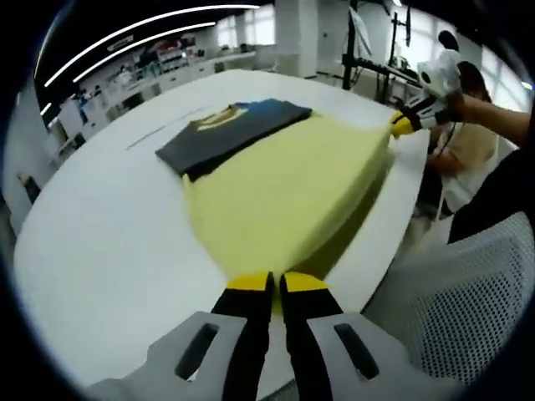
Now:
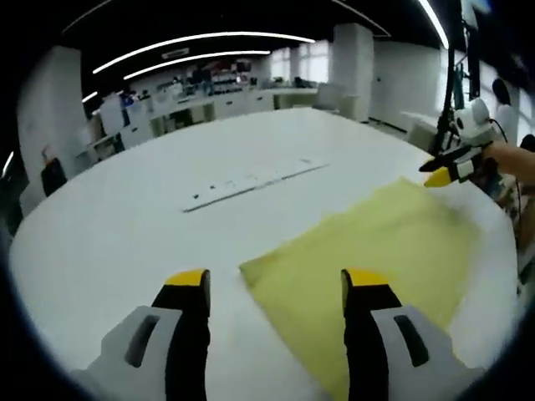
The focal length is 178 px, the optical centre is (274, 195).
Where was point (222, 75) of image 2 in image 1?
[169, 53]
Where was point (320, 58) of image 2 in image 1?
[266, 21]
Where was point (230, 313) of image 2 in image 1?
[139, 172]
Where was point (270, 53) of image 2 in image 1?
[215, 23]
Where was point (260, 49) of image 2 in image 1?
[205, 22]
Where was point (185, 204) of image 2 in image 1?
[129, 144]
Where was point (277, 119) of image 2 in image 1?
[199, 84]
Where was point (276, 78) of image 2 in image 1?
[222, 47]
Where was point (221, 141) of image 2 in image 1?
[155, 109]
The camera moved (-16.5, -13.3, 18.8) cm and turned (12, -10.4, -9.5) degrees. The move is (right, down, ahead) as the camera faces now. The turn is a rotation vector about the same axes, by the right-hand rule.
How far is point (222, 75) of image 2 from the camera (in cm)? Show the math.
In image 1: (169, 53)
Lens distortion: too large to triangulate
Depth ~ 485.9 cm
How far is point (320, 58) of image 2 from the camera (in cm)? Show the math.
In image 1: (266, 21)
Lens distortion: too large to triangulate
Depth ~ 404.5 cm
